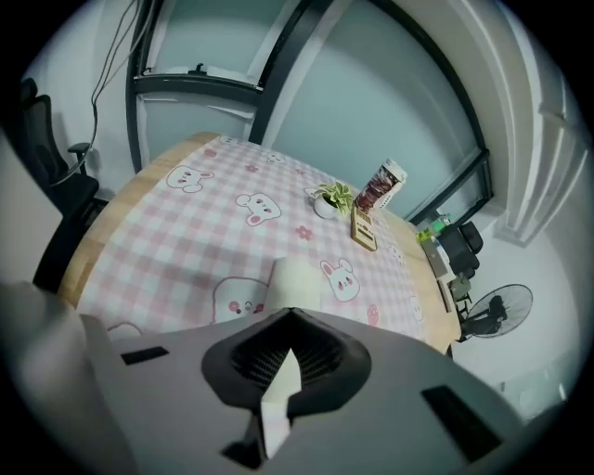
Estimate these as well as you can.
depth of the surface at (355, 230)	0.328 m
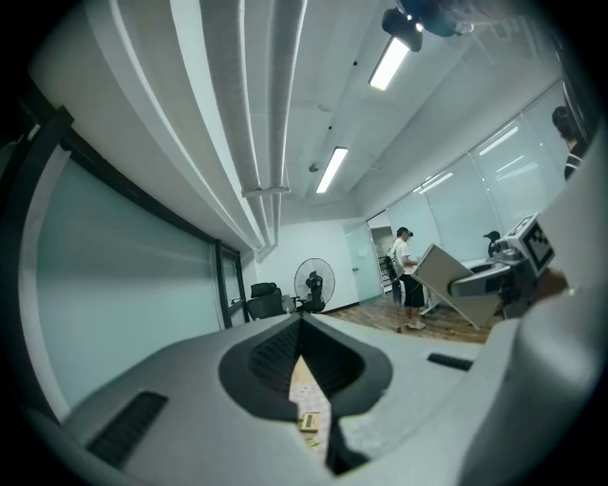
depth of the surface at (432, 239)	2.182 m
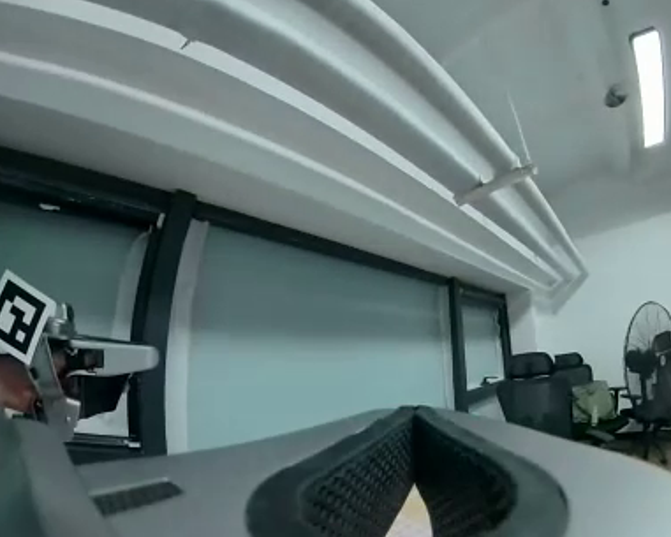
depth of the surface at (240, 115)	0.872 m
